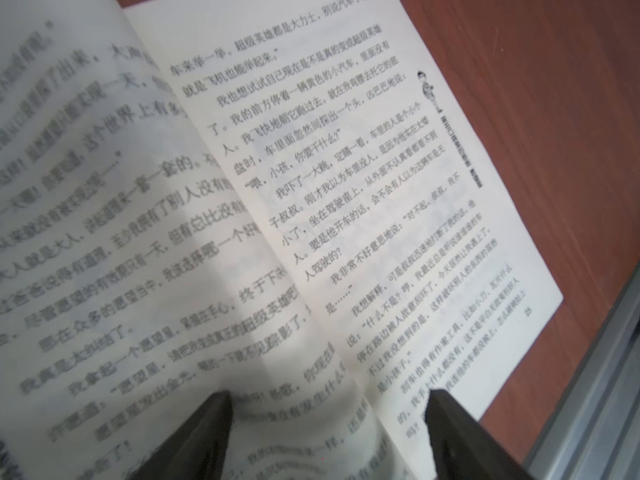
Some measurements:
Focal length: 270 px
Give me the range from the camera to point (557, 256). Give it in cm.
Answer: 17.5
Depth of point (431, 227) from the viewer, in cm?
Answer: 14.0
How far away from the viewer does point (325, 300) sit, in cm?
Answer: 11.8
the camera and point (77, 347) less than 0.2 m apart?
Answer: Yes.
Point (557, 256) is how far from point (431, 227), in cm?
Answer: 11.1
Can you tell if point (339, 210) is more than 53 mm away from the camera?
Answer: Yes.
